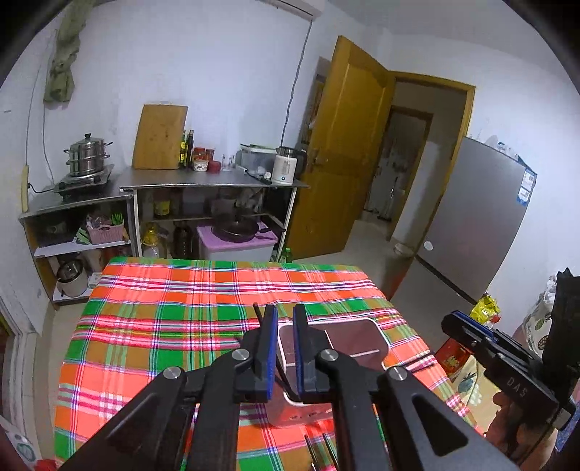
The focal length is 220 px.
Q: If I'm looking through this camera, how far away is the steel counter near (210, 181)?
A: Roughly 1137 mm from the viewpoint.
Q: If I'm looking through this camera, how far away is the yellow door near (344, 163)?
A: Roughly 1702 mm from the viewpoint.
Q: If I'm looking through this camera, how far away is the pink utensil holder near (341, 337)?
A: Roughly 299 mm from the viewpoint.
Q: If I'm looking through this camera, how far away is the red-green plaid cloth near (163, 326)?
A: Roughly 342 mm from the viewpoint.
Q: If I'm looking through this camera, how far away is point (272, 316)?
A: Roughly 106 mm from the viewpoint.
